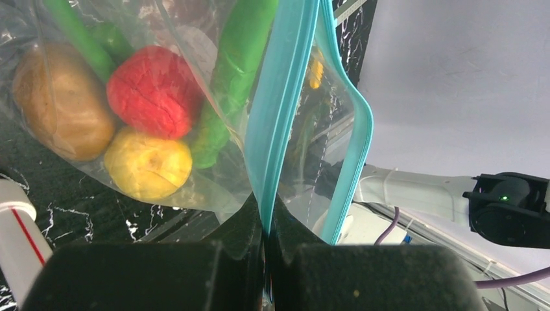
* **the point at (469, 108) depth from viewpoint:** 0.61 m
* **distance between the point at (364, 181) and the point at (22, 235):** 0.47 m
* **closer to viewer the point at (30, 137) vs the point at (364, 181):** The point at (30, 137)
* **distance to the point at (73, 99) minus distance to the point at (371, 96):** -0.55 m
